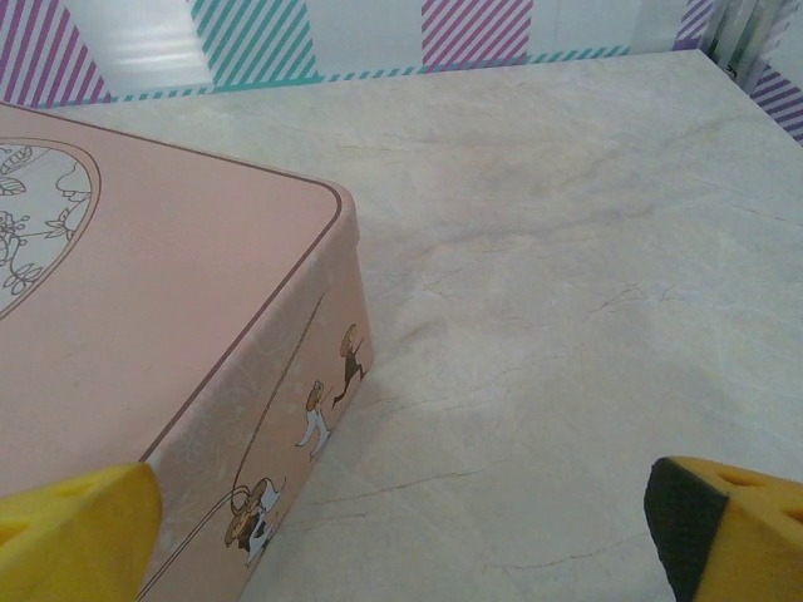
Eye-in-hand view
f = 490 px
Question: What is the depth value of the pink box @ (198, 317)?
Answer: 12.4 centimeters

